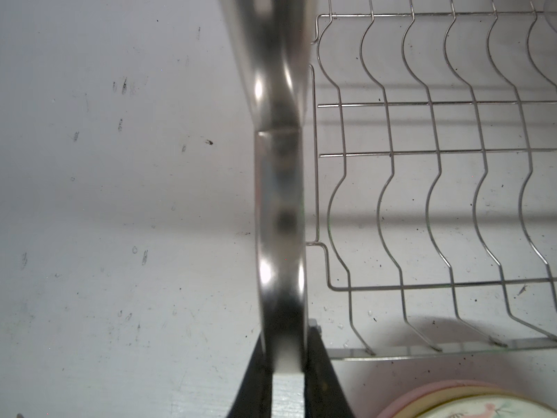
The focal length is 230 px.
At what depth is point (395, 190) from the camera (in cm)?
20.5

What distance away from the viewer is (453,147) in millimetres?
210

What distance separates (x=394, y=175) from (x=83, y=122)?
0.958 ft

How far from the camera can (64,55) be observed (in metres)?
0.24

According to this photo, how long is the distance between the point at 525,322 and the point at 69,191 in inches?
16.28

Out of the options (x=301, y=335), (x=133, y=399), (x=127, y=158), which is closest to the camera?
(x=301, y=335)

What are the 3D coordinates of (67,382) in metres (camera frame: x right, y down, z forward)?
(-0.165, 0.127, 0.194)

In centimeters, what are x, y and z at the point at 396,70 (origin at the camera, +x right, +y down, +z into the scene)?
(11.6, -12.7, 22.2)

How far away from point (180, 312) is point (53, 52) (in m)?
0.27

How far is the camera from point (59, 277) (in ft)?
0.68

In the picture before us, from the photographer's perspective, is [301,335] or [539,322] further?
[539,322]

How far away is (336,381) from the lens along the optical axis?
61 millimetres

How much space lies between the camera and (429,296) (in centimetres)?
19.7

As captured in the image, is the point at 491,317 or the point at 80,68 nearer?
the point at 491,317

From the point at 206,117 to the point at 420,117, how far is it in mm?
203

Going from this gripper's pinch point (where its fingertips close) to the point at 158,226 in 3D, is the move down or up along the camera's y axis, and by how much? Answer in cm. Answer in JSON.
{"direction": "up", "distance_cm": 3.4}

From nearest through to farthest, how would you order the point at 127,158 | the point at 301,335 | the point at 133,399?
1. the point at 301,335
2. the point at 133,399
3. the point at 127,158

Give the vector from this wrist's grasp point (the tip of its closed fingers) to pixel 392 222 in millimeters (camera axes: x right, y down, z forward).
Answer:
(97, -38, 107)

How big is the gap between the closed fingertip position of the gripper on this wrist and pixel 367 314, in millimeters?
129

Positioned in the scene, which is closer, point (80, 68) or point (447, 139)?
point (447, 139)

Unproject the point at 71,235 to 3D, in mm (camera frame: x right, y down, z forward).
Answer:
(-178, 21, 211)

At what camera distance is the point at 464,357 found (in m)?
0.19

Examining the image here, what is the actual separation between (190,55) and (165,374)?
0.888ft

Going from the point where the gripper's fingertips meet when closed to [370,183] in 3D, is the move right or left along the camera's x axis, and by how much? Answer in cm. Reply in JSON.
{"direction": "right", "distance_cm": 7.9}

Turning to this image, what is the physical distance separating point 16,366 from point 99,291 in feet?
0.25

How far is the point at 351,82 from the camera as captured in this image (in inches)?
8.72

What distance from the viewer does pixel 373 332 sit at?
0.641ft
